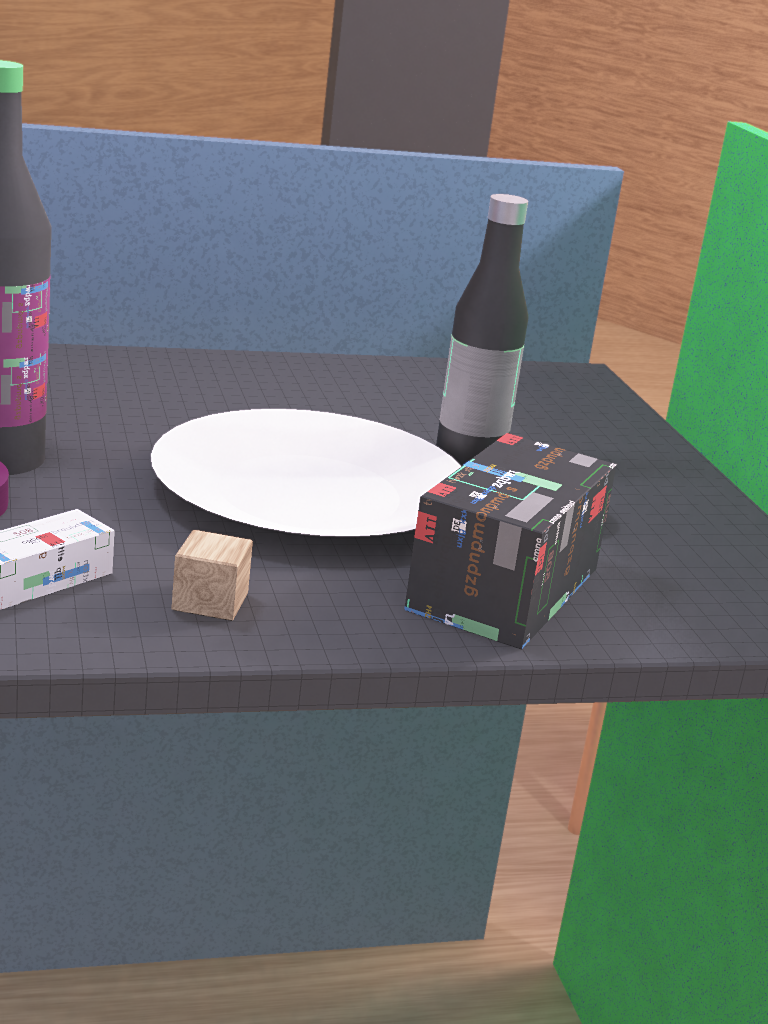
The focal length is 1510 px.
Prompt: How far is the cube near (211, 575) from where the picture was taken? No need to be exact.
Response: 1.0 m

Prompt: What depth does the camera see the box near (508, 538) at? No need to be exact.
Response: 1.0 m

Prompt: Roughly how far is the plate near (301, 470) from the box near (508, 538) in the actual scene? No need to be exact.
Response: 0.3 m

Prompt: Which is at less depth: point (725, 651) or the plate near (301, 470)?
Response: point (725, 651)

